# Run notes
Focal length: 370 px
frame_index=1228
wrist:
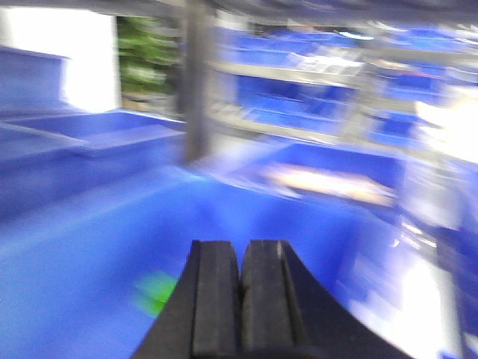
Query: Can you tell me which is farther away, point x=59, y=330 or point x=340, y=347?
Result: Point x=59, y=330
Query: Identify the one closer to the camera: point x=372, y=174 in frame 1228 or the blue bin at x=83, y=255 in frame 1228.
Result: The blue bin at x=83, y=255 in frame 1228
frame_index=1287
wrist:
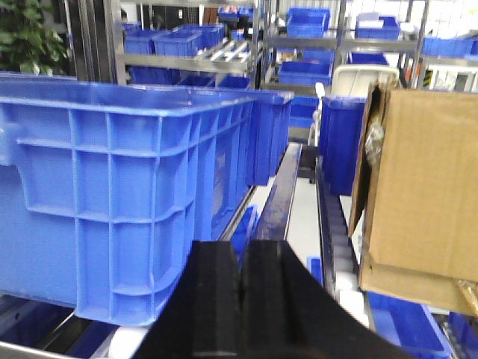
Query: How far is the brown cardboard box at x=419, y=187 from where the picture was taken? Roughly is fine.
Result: 318 mm
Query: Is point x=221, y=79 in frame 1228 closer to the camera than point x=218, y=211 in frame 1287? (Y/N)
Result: N
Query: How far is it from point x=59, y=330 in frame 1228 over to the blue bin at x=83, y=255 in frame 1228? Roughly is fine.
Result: 78 mm
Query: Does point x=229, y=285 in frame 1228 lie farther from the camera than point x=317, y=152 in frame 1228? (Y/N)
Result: N
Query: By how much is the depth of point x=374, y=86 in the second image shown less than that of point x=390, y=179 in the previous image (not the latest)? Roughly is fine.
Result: 536 mm
